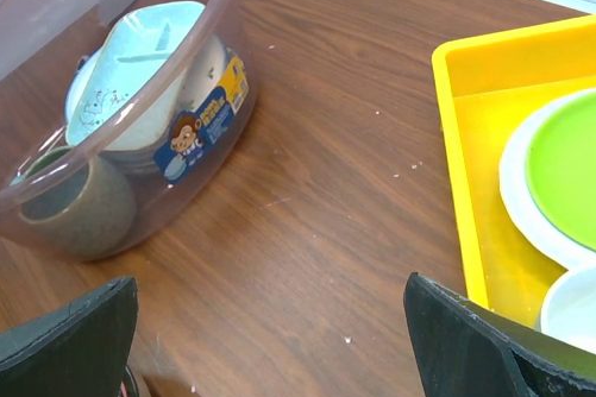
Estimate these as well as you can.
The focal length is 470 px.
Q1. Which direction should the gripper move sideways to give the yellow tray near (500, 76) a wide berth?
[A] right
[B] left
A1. B

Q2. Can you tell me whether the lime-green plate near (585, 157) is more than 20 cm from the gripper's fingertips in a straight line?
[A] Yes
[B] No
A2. A

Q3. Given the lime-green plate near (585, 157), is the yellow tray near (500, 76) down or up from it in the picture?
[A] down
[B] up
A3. B

